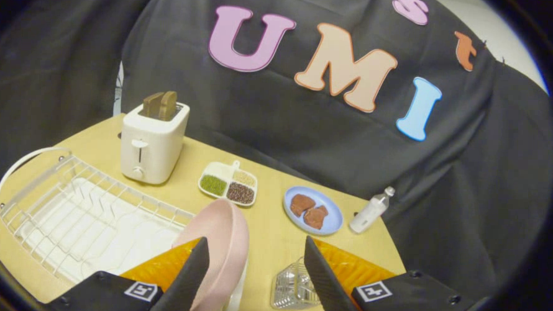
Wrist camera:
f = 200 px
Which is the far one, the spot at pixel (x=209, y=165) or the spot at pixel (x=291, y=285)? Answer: spot at pixel (x=209, y=165)
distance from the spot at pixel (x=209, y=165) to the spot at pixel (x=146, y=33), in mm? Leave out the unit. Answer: 765
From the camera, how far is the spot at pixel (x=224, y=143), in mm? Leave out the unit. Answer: 843
